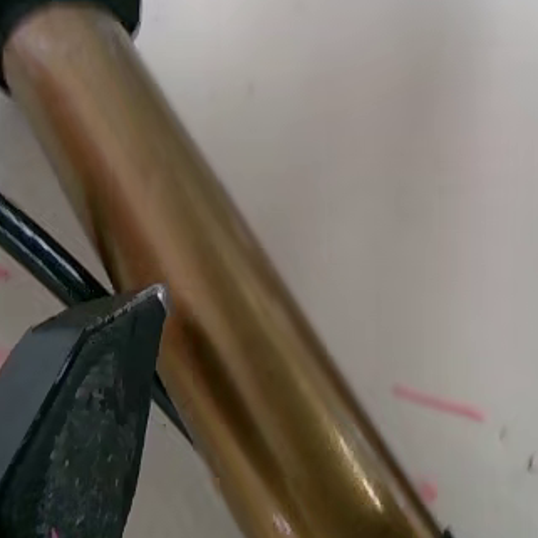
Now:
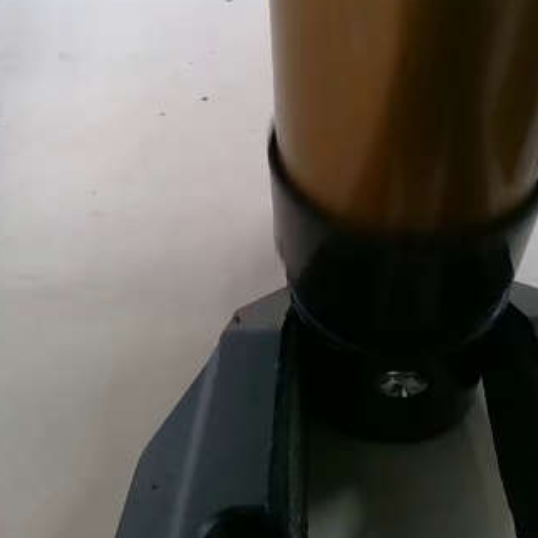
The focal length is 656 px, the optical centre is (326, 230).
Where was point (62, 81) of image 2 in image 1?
hidden
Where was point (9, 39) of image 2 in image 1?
hidden
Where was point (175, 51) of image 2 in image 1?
[222, 79]
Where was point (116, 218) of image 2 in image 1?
hidden
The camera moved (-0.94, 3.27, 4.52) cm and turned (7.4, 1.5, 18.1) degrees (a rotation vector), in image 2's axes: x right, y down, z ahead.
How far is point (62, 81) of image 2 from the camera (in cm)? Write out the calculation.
Match in image 1: hidden, so can't triangulate
Estimated depth ≈ 13.5 cm
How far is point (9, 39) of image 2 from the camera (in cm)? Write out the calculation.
Match in image 1: hidden, so can't triangulate
Estimated depth ≈ 14.2 cm
